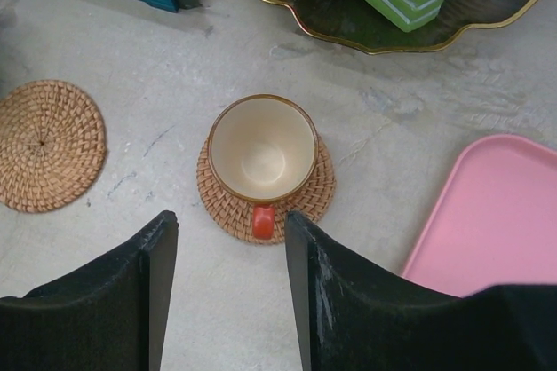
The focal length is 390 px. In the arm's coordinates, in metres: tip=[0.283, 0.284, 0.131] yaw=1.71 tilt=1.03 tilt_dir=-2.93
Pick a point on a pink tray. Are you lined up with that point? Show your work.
Pink tray: pixel (527, 217)
Where the gripper would land, going straight down: (246, 221)
Gap right in the image ≈ 0.184 m
Gap up in the image ≈ 0.002 m
Image right, in the arm's axes = (cos(yaw), sin(yaw)) = (cos(1.71), sin(1.71)) = (-0.139, 0.990)
Image up, in the arm's axes = (-sin(yaw), cos(yaw)) = (-0.990, -0.139)
Move = gap right * image right + gap up * image up = 0.184 * (-0.139, 0.990) + 0.002 * (-0.990, -0.139) = (-0.028, 0.182) m
New position = tip + move = (0.283, 0.284) + (-0.028, 0.182) = (0.255, 0.466) m
Distance to move = sqrt((-0.028)^2 + 0.182^2) = 0.184 m
Lined up (within 0.02 m)? 0.184 >= 0.02, so no
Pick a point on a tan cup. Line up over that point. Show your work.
Tan cup: pixel (262, 147)
Where the gripper would land, going straight down: (246, 221)
Gap right in the image ≈ 0.009 m
Gap up in the image ≈ 0.046 m
Image right, in the arm's axes = (cos(yaw), sin(yaw)) = (cos(1.71), sin(1.71)) = (-0.139, 0.990)
Image up, in the arm's axes = (-sin(yaw), cos(yaw)) = (-0.990, -0.139)
Move = gap right * image right + gap up * image up = 0.009 * (-0.139, 0.990) + 0.046 * (-0.990, -0.139) = (-0.047, 0.003) m
New position = tip + move = (0.283, 0.284) + (-0.047, 0.003) = (0.236, 0.287) m
Distance to move = sqrt((-0.047)^2 + 0.003^2) = 0.047 m
Lined up to begin with (within 0.02 m)? 0.047 >= 0.02, so no
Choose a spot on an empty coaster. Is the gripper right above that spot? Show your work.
Empty coaster: pixel (42, 146)
Where the gripper would land, going straight down: (246, 221)
Gap right in the image ≈ -0.164 m
Gap up in the image ≈ 0.059 m
Image right, in the arm's axes = (cos(yaw), sin(yaw)) = (cos(1.71), sin(1.71)) = (-0.139, 0.990)
Image up, in the arm's axes = (-sin(yaw), cos(yaw)) = (-0.990, -0.139)
Move = gap right * image right + gap up * image up = -0.164 * (-0.139, 0.990) + 0.059 * (-0.990, -0.139) = (-0.036, -0.171) m
New position = tip + move = (0.283, 0.284) + (-0.036, -0.171) = (0.247, 0.113) m
Distance to move = sqrt((-0.036)^2 + (-0.171)^2) = 0.175 m
Lined up (within 0.02 m)? 0.175 >= 0.02, so no
